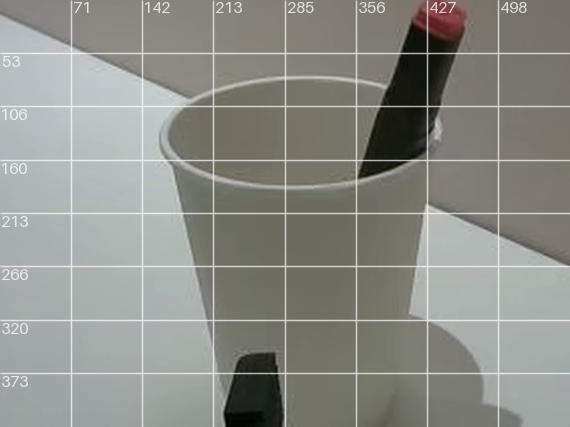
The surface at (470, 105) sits 0.38 m from the camera.
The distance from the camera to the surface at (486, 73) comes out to 0.36 m.
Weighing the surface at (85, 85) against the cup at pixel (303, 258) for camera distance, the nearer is the cup at pixel (303, 258).
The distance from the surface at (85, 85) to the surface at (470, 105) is 0.32 m.
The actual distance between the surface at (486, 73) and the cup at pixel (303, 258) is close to 0.18 m.
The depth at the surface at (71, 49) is 0.67 m.
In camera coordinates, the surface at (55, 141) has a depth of 0.51 m.
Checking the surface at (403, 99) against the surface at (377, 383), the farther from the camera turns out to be the surface at (377, 383).
